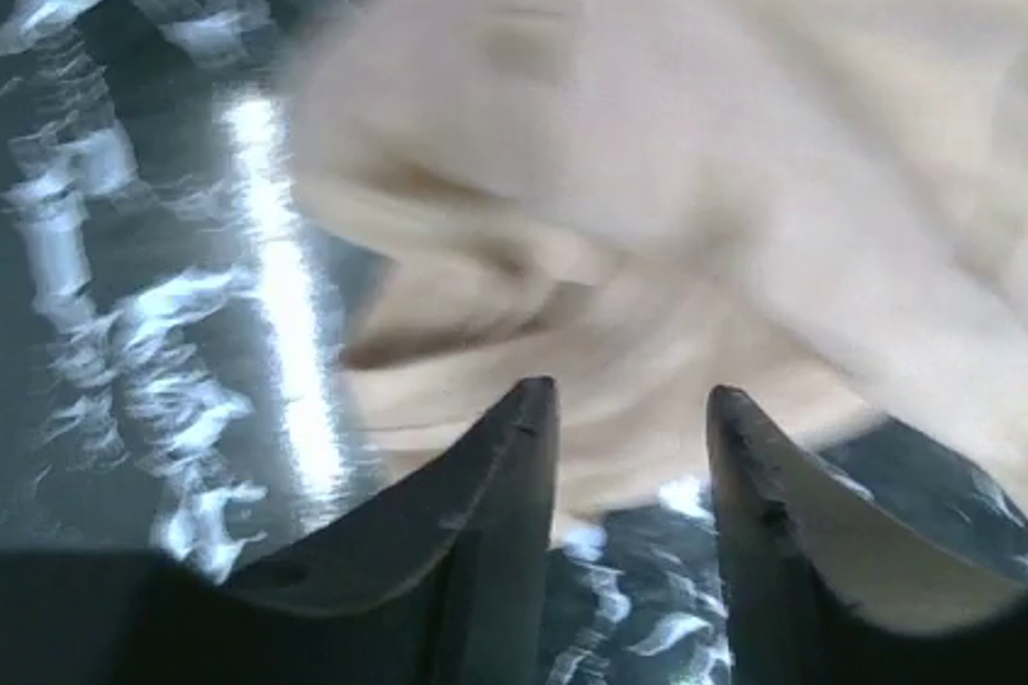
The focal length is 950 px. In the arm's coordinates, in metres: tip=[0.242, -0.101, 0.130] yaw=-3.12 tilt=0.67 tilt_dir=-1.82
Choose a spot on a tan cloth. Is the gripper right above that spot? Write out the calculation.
Tan cloth: at (836, 130)
Going straight down, the gripper lands at: (557, 274)
Offset right in the picture: about 0.059 m
Offset up in the picture: about 0.039 m
Picture right, in the arm's axes = (cos(yaw), sin(yaw)) = (cos(-3.12), sin(-3.12)) = (-1.000, -0.022)
Picture up, in the arm's axes = (-sin(yaw), cos(yaw)) = (0.022, -1.000)
Move = offset right * picture right + offset up * picture up = 0.059 * (-1.000, -0.022) + 0.039 * (0.022, -1.000) = (-0.058, -0.040) m
New position = tip + move = (0.242, -0.101) + (-0.058, -0.040) = (0.184, -0.141) m
Distance to move = sqrt((-0.058)^2 + (-0.040)^2) = 0.070 m
Lined up (within 0.02 m)? 0.070 >= 0.02, so no
